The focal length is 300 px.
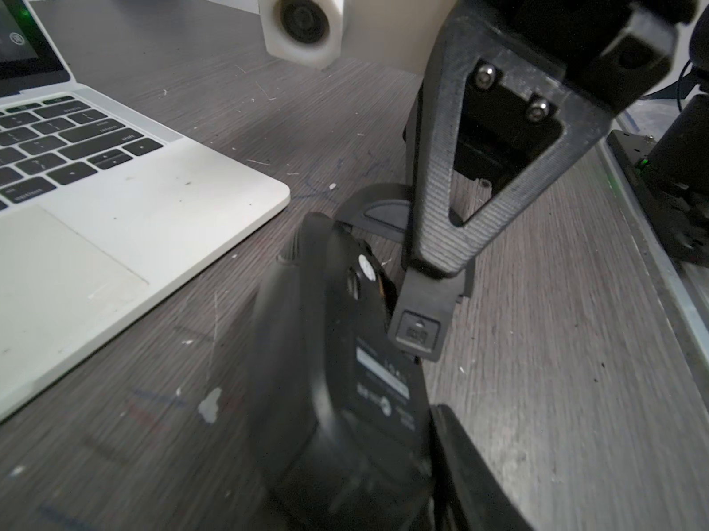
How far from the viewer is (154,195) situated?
0.153 metres

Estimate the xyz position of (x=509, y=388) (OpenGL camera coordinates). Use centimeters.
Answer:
(6.0, -4.4, -11.2)

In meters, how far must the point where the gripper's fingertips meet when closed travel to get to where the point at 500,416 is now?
0.046

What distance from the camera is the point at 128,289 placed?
119 millimetres

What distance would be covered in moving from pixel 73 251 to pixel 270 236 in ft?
0.243

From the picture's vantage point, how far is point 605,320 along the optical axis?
0.137 metres

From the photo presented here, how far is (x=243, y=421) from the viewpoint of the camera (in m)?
0.098

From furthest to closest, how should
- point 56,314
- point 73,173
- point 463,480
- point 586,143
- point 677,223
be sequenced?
point 677,223
point 73,173
point 56,314
point 586,143
point 463,480

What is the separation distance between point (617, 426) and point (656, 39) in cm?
12.1

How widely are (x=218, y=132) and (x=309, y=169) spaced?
0.229 feet

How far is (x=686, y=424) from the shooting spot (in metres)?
0.108

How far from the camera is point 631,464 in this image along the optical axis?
3.87 inches

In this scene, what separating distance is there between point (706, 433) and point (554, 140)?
124 millimetres

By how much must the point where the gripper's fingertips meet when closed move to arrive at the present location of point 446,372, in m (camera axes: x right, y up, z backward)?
(0.028, 0.009, -0.017)

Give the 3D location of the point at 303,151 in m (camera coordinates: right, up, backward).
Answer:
(-0.033, 0.074, -0.204)

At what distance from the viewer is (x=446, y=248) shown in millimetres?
86

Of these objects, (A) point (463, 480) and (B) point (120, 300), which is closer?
(A) point (463, 480)

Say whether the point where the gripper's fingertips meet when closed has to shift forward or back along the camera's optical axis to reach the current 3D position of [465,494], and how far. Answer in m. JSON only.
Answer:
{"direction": "back", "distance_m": 0.036}

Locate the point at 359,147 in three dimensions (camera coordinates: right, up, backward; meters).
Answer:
(0.004, 0.082, -0.215)

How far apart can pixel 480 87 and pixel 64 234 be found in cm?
17.0

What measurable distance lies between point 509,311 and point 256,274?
11.7 cm

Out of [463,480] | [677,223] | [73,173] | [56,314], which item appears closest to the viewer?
[463,480]

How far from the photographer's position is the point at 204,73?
267 millimetres

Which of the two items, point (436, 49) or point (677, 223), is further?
point (677, 223)

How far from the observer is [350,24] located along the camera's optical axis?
0.395 ft

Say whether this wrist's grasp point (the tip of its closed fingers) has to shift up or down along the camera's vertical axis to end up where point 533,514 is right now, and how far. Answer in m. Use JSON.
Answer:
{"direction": "down", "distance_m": 0.023}
